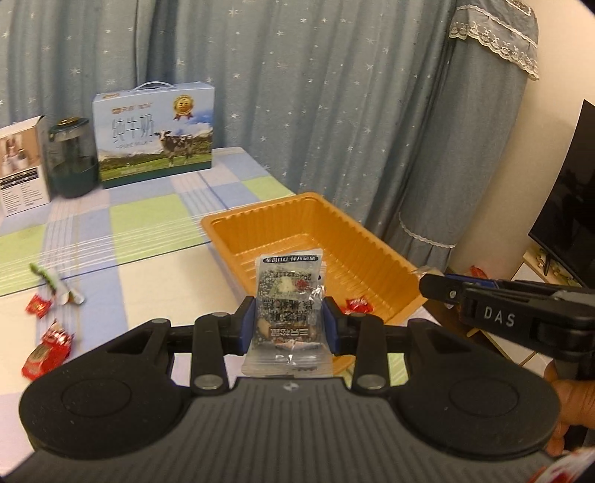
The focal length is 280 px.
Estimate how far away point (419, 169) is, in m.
1.274
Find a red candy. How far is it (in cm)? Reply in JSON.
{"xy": [358, 305], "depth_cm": 35.4}
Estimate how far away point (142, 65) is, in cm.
53.6
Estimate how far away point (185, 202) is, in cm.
52.3
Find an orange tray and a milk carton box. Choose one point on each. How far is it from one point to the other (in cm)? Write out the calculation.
Orange tray: at (375, 256), depth ≈ 39.6 cm
Milk carton box: at (155, 133), depth ≈ 52.8 cm
Offset in the image plane ≈ 49.2 cm
Depth offset = 52.8 - 39.6 = 13.2 cm
Straight-line distance = sqrt(offset in the image plane^2 + depth offset^2) = sqrt(49.2^2 + 13.2^2) = 50.9 cm
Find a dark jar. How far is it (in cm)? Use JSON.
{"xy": [70, 159], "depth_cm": 43.7}
